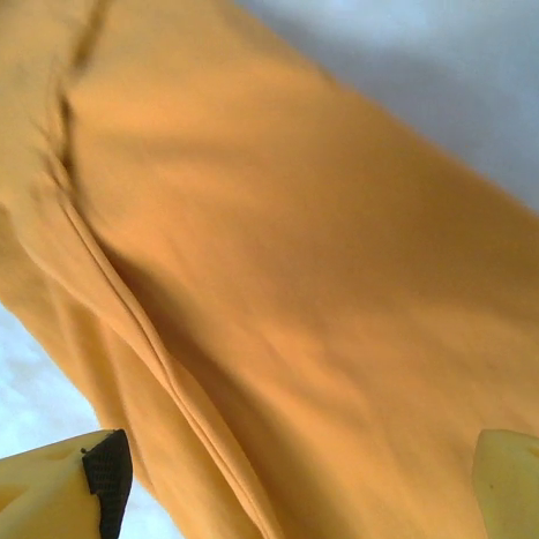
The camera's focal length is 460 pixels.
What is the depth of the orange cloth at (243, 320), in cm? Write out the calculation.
Real span ≈ 17.5 cm
Edges: (137, 474), (386, 114)
Span in the image = √((386 − 137)² + (474 − 114)²) = 438 px
Distance from the camera = focal length × real span / span in the image = 460 × 17.5 / 438 = 18.4 cm
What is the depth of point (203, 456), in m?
0.179
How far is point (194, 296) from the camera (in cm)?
18.9
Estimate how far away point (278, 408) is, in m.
0.175
